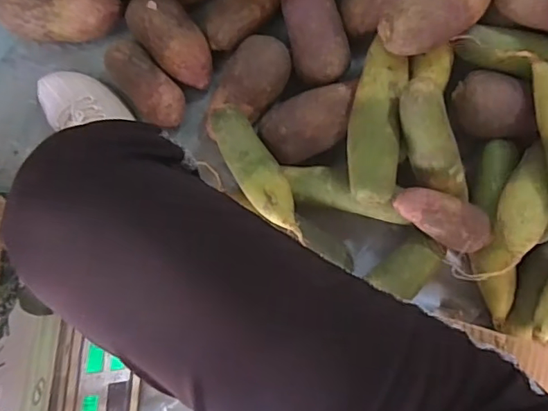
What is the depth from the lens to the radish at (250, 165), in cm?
62.4
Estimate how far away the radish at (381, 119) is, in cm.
61.9
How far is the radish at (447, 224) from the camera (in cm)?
60.3
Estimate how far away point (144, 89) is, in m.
0.664
